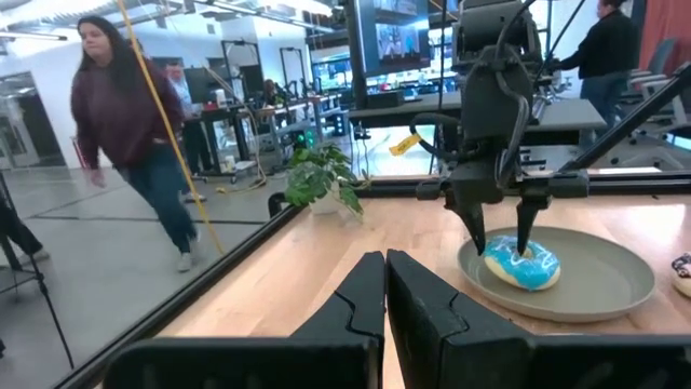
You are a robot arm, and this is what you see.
Query: Assess if pixel (197, 169) is at a larger distance from the camera than pixel (134, 266). Write 1 for yes and 0 for no.
Result: 1
Query: Using depth, how far is pixel (92, 202) from pixel (323, 255)? (Unit: m) Just the number.
Result: 4.27
Query: Can you tell me whether pixel (92, 202) or pixel (323, 255) is closer to the camera?
Result: pixel (323, 255)
Query: Camera-to-pixel (303, 75) range? (Unit: m) Just the number.
Result: 4.40
Query: Camera-to-pixel (61, 25) range? (Unit: m) Just the number.
Result: 4.00
Query: Is pixel (97, 199) more than 2 metres from where the picture was taken? Write 1 for yes and 0 for no.
Result: 1
